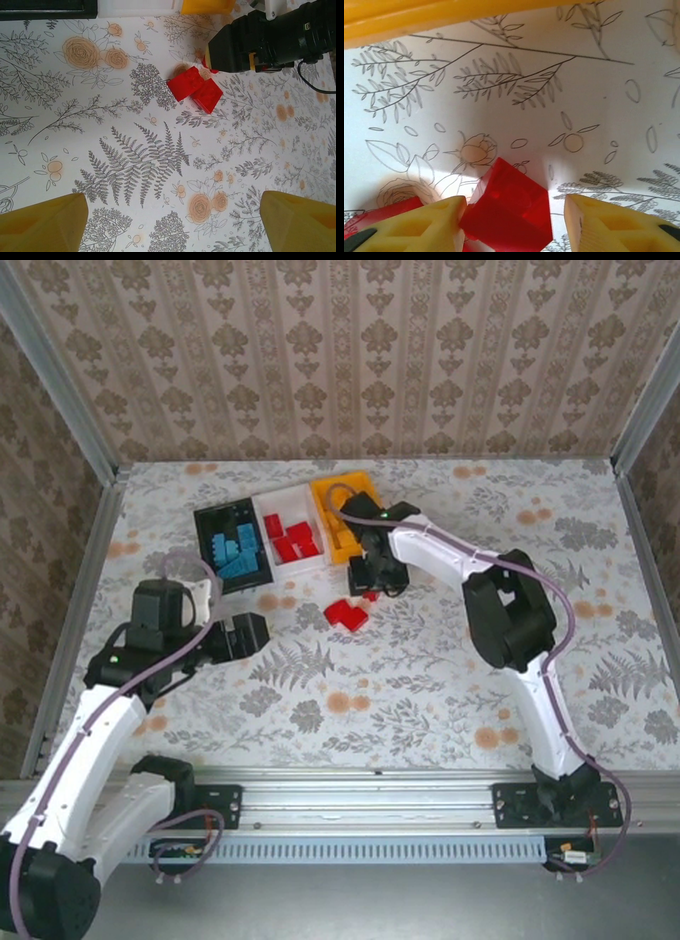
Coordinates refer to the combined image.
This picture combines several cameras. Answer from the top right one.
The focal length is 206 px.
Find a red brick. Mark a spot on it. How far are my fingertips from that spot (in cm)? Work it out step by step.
Where the fingertips would meet: at (516, 203), depth: about 9.3 cm
Red brick: at (501, 192), depth: about 8.1 cm
Forward = object depth - fingertip depth = 8.1 - 9.3 = -1.2 cm
Right of the fingertips: about -0.6 cm
Down from the fingertips: about -0.9 cm
Distance = sqrt(forward^2 + right^2 + down^2) = sqrt((-1.2)^2 + (-0.6)^2 + (-0.9)^2) = 1.6 cm
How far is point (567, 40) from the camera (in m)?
0.08
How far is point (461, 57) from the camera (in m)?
0.09
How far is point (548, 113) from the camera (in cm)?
9.4
